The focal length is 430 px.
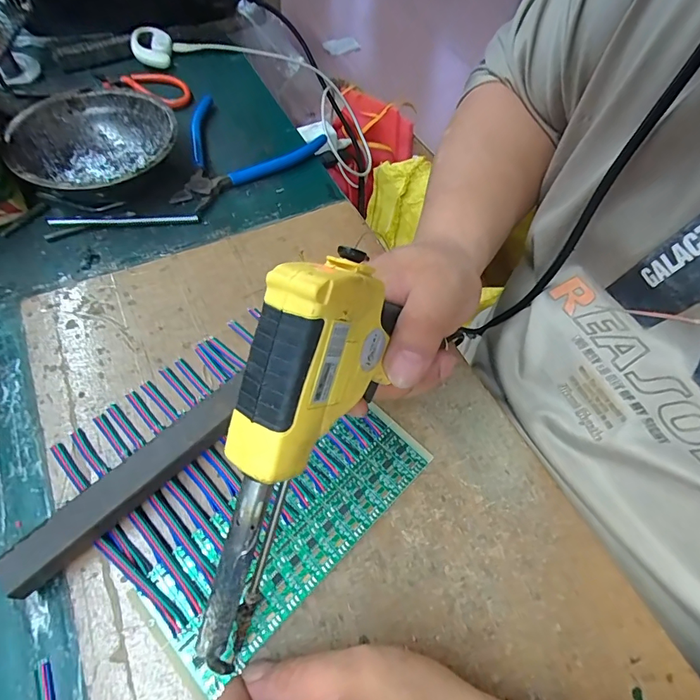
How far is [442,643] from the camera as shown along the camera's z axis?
0.214m

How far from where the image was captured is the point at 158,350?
0.289 m

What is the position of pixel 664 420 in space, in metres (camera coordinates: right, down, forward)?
(0.163, 0.037, 0.223)

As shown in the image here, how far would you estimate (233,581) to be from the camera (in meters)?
0.177

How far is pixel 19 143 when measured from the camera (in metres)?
0.343

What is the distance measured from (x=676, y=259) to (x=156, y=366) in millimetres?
304

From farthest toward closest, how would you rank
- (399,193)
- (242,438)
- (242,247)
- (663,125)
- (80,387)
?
(399,193)
(242,247)
(80,387)
(663,125)
(242,438)

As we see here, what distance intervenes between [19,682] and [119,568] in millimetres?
59

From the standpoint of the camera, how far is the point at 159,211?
34.8 centimetres

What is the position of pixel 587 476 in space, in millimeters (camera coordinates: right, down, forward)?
(135, 72, 246)

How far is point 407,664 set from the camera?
0.173m

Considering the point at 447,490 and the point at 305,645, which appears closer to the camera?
the point at 305,645

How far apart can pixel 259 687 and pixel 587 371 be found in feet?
0.767

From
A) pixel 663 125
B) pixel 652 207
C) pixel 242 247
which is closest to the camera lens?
pixel 663 125

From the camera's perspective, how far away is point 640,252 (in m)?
0.233

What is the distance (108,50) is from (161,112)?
0.577 feet

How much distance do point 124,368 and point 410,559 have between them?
0.695ft

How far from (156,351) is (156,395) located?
0.108 feet

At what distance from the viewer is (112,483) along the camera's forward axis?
0.227 meters

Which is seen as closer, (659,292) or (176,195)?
(659,292)

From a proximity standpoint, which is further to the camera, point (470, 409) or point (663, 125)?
point (470, 409)

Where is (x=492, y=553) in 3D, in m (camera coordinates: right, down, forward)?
(0.078, 0.112, 0.237)

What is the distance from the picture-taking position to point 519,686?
0.207 meters
